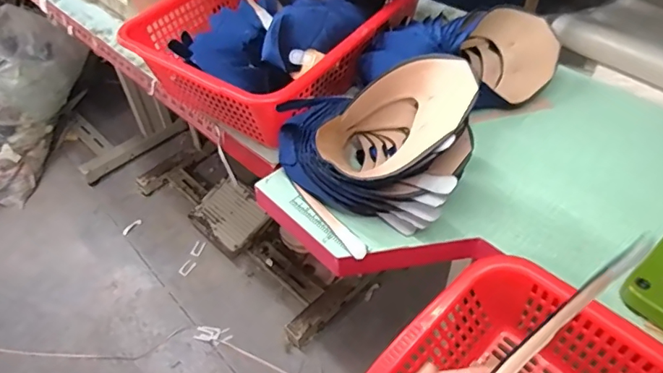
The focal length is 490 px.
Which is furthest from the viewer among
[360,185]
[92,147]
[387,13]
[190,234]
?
[92,147]

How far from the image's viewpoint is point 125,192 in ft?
5.422

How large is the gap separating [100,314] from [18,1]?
1.012 m

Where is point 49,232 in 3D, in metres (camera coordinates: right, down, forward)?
(-0.909, 0.148, 1.546)

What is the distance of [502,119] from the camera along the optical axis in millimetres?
691

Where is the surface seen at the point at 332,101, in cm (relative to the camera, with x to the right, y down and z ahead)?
(0.1, -10.3, 59.5)

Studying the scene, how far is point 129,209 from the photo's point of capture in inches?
60.61

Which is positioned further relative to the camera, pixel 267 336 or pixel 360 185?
pixel 267 336

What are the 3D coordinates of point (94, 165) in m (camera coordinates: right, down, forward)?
(-0.797, -0.069, 1.619)

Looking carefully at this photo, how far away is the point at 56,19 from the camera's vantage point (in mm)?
1056

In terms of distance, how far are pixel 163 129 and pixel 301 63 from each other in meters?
1.183

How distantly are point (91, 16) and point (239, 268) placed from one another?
0.742 metres

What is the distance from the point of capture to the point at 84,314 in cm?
133.6

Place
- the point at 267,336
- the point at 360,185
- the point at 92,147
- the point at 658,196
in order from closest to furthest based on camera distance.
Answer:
the point at 360,185
the point at 658,196
the point at 267,336
the point at 92,147

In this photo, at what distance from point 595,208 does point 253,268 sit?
3.195 feet

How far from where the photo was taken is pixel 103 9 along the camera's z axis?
1002 millimetres

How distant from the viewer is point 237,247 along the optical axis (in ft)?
4.523

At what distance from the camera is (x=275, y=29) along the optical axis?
0.655 m

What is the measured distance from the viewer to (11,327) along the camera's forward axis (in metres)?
1.306

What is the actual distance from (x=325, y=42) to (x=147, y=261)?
100.0cm

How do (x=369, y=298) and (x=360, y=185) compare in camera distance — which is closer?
(x=360, y=185)

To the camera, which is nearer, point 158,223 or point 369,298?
point 369,298

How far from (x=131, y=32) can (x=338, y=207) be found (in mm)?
414
